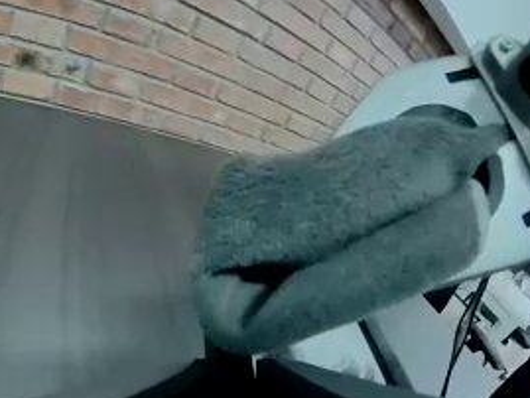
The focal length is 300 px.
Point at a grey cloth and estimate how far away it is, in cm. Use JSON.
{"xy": [343, 235], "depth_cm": 8.9}
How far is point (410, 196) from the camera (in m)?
0.087
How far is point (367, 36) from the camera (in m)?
0.780
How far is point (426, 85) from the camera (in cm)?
10.9
